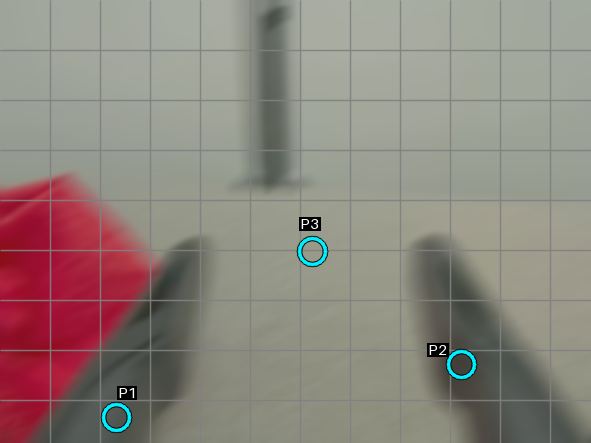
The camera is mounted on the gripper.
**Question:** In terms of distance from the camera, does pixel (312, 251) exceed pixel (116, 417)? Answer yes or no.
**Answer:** yes

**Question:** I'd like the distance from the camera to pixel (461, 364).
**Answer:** Around 81 mm.

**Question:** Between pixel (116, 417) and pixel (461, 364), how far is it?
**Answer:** Roughly 51 mm.

